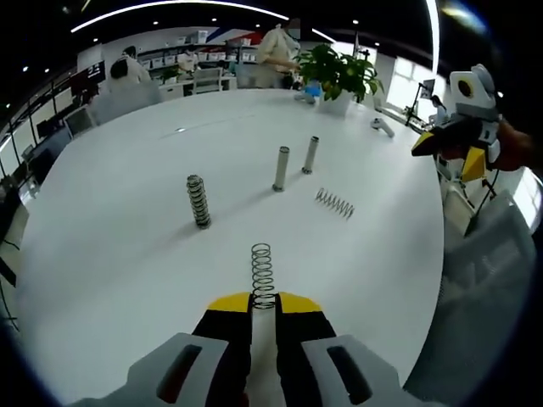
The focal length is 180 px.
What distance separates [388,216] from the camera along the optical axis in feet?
0.716

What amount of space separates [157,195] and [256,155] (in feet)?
0.565

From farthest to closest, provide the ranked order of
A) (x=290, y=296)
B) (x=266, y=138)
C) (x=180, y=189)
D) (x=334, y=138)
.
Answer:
(x=334, y=138) > (x=266, y=138) > (x=180, y=189) > (x=290, y=296)

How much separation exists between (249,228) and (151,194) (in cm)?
14.4

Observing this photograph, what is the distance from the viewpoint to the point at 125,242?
0.148 metres

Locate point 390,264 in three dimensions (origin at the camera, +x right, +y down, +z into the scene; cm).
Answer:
(14.0, 6.0, 16.2)

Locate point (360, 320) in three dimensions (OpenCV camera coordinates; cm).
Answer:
(8.1, 9.5, 12.0)

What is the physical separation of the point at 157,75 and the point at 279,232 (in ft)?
17.821

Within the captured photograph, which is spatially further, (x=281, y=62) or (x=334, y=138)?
(x=281, y=62)

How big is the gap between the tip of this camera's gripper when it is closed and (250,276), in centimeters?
3.5

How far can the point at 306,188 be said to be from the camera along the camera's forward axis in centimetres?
24.1

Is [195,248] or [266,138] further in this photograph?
[266,138]

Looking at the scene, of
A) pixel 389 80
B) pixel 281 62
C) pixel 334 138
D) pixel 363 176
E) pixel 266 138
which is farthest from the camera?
pixel 389 80

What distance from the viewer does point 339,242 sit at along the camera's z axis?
179mm

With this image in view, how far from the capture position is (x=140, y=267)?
5.28 inches

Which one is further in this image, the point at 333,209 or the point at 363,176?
the point at 363,176

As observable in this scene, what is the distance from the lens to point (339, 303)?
0.132 metres

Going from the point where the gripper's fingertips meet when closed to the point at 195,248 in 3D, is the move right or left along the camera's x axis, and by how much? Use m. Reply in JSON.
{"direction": "left", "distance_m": 0.072}

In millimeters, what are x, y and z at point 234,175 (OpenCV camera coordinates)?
(-46, -51, 248)

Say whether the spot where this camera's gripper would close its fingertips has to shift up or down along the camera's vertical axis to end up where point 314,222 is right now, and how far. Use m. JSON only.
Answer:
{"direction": "up", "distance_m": 0.046}

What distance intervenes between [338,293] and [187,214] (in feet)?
0.573

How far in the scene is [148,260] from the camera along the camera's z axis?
0.141 meters

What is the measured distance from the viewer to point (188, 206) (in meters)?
0.196

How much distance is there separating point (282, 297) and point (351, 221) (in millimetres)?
146

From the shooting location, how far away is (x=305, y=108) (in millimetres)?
655

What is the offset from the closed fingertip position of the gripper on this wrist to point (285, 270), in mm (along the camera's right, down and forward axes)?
(13, -6, 37)

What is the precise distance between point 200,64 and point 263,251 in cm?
548.1
